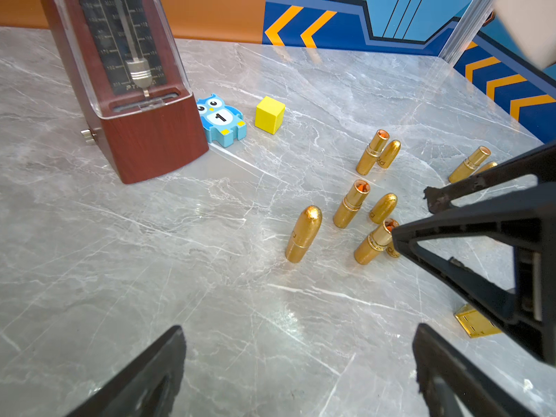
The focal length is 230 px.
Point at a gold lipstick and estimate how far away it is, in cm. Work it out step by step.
Pixel: (351, 204)
Opposite edges: (337, 226), (365, 181)
Size in the image = sqrt((365 - 337)^2 + (226 - 181)^2) = 53 px
True size: about 5.7 cm
Distance = focal length * true size / size in the image = 230 * 5.7 / 53 = 24.7 cm
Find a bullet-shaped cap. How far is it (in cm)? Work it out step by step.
Pixel: (385, 204)
Opposite edges: (371, 220), (396, 195)
Size in the image = sqrt((396 - 371)^2 + (220 - 195)^2) = 35 px
True size: about 4.0 cm
Distance = focal length * true size / size in the image = 230 * 4.0 / 35 = 26.3 cm
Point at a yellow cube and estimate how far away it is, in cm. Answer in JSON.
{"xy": [270, 113], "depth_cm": 29.9}
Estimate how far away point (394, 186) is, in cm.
32.2
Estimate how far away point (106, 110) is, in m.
0.186
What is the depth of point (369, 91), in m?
0.457
